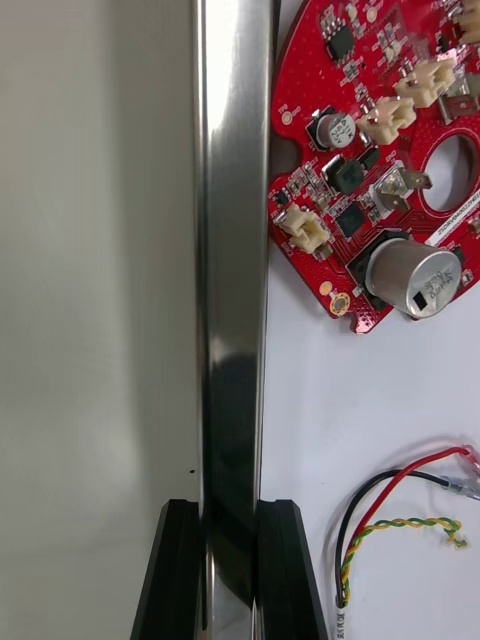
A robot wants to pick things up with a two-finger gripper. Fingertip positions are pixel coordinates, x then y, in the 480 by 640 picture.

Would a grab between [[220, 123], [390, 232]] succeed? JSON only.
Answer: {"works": false, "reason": "misses"}

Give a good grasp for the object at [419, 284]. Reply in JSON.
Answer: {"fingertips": [[377, 341], [442, 205]]}

